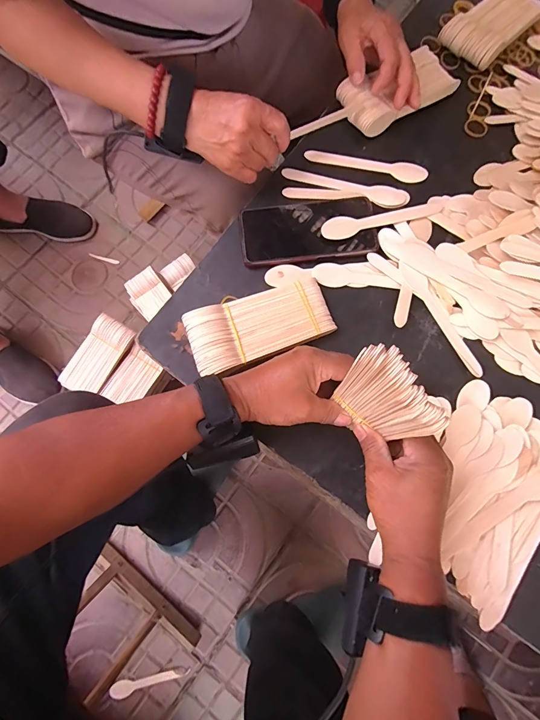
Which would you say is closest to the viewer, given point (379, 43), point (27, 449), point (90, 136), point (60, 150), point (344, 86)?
point (27, 449)

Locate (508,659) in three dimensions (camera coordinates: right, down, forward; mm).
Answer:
(485, 609, 699)

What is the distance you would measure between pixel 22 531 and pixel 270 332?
0.875ft

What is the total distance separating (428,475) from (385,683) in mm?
142

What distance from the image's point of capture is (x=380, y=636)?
250 millimetres

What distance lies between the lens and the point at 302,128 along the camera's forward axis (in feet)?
1.394

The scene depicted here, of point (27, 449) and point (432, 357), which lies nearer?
point (27, 449)

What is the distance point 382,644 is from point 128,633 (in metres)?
0.712

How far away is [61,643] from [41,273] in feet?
2.776

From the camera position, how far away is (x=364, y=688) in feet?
0.791

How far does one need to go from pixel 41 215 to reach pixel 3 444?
0.900 meters

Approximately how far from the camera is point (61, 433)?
0.829 feet

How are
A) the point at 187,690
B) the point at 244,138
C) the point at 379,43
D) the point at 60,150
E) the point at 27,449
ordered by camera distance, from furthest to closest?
1. the point at 60,150
2. the point at 187,690
3. the point at 379,43
4. the point at 244,138
5. the point at 27,449

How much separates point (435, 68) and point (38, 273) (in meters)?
0.964

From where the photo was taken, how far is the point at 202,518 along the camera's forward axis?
2.218ft

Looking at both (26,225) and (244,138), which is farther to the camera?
(26,225)

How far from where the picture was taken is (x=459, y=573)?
332 millimetres

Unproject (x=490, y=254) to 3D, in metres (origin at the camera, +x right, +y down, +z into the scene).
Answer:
(0.262, -0.125, 0.409)

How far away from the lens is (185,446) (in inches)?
11.84

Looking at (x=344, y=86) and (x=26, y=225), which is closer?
(x=344, y=86)

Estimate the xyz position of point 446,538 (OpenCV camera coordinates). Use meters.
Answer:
(0.174, 0.177, 0.341)

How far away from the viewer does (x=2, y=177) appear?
40.73 inches

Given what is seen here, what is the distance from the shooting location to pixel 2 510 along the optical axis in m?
0.222
